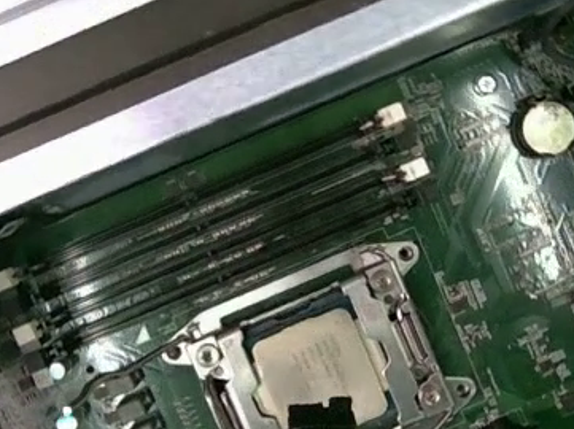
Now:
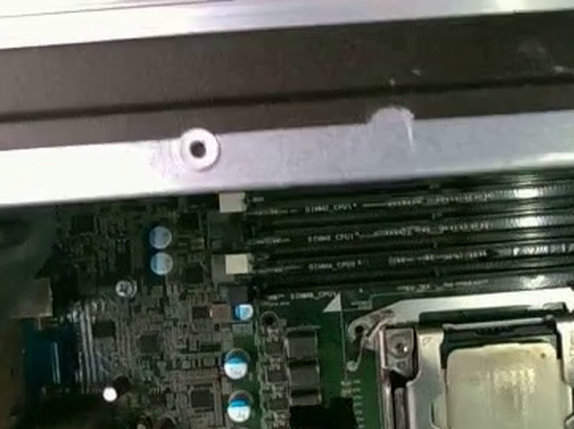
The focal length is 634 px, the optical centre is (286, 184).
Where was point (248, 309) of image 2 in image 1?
[59, 368]
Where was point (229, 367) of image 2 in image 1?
[60, 425]
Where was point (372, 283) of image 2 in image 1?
[170, 305]
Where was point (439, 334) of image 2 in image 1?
[237, 333]
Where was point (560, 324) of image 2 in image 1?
[345, 287]
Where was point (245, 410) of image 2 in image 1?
out of view
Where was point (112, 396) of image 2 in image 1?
out of view
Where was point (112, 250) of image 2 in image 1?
out of view
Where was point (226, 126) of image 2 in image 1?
moved
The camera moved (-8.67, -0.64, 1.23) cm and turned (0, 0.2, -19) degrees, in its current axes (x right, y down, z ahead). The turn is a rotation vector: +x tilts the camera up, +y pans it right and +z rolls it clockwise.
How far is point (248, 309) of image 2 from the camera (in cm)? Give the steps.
Same point in image 1: (59, 368)
Lens distortion: small
Without the rotation = (59, 368) rotated by (0, -0.2, 19) degrees = (9, 284)
Parallax in x = 9 − 248 = -239 px
Pixels from centre = 9 − 286 = -277 px
Depth = (focal length × move right − pixels from centre × move ahead) / parallax = (634 × (-8.67) − (-277) × 1.23) / (-239) = (-5496.78 − (-340.71)) / (-239) = -5156.07 / (-239) = 21.6 cm
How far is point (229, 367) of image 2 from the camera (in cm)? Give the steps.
Same point in image 1: (60, 425)
Lens distortion: small
Without the rotation = (60, 425) rotated by (0, -0.2, 19) degrees = (-9, 338)
Parallax in x = -9 − 229 = -238 px
Pixels from centre = -9 − 286 = -295 px
Depth = (focal length × move right − pixels from centre × move ahead) / parallax = (634 × (-8.67) − (-295) × 1.23) / (-238) = (-5496.78 − (-362.85)) / (-238) = -5133.93 / (-238) = 21.6 cm
